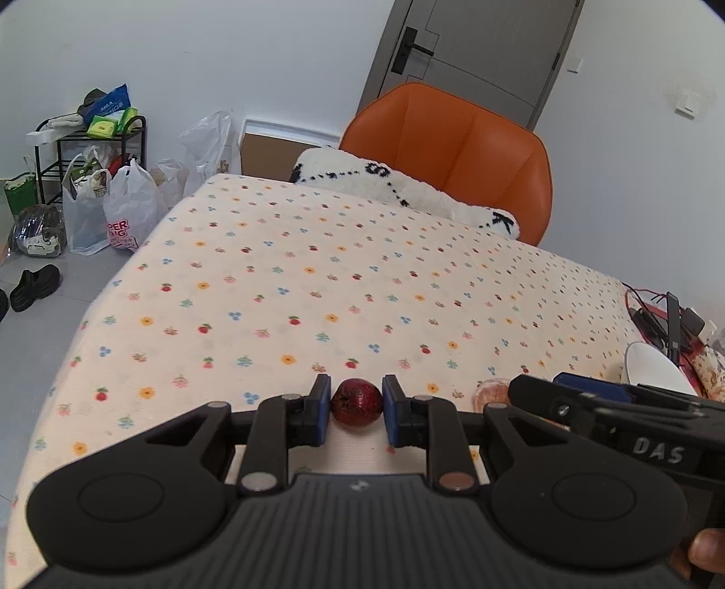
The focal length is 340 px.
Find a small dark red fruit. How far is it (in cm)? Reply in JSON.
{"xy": [356, 399], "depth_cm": 14.3}
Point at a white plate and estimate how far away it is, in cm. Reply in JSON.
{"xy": [645, 364], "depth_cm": 25.5}
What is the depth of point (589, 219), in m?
1.085
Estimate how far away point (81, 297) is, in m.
0.967
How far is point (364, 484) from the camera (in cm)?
5.9
